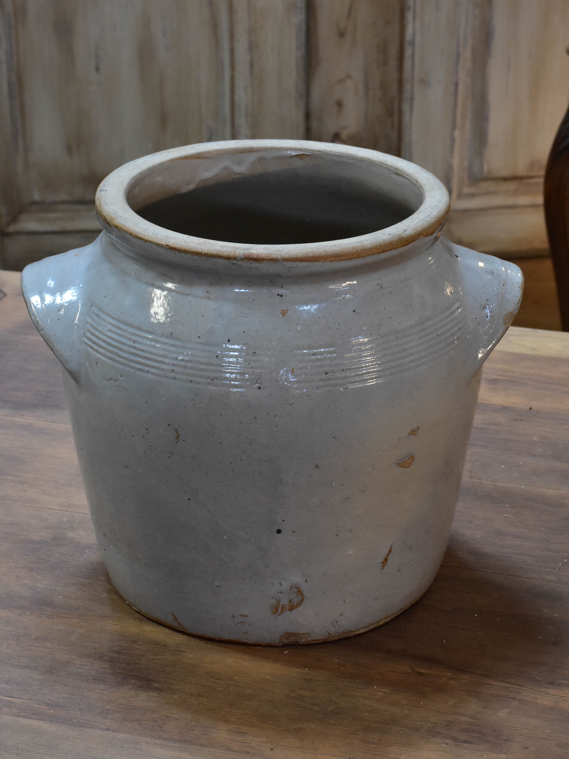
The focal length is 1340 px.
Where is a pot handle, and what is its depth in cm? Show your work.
Pixel: (59, 303)
Edge pixels: (56, 256), (76, 380)
Size in pixels = √((76 − 56)² + (380 − 256)²) = 126 px
Actual size ≈ 7.9 cm
Distance = focal length × actual size ÷ size in pixels = 1340 × 7.9 ÷ 126 = 84.0 cm
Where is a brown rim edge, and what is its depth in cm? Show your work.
Pixel: (244, 252)
Edge pixels: (98, 206), (447, 209)
Size in pixels = √((447 − 98)² + (209 − 206)²) = 349 px
Actual size ≈ 20.9 cm
Distance = focal length × actual size ÷ size in pixels = 1340 × 20.9 ÷ 349 = 80.2 cm
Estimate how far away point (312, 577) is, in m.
0.834
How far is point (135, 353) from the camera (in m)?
0.792
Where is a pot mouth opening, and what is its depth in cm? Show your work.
Pixel: (272, 200)
Edge pixels: (99, 200), (448, 203)
Size in pixels = √((448 − 99)² + (203 − 200)²) = 349 px
Actual size ≈ 24.3 cm
Distance = focal length × actual size ÷ size in pixels = 1340 × 24.3 ÷ 349 = 93.3 cm
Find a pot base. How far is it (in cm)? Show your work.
Pixel: (289, 636)
Edge pixels: (121, 597), (421, 597)
Size in pixels = 421 − 121 = 300 px
Actual size ≈ 19.6 cm
Distance = focal length × actual size ÷ size in pixels = 1340 × 19.6 ÷ 300 = 87.5 cm
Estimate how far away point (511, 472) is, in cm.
105.0
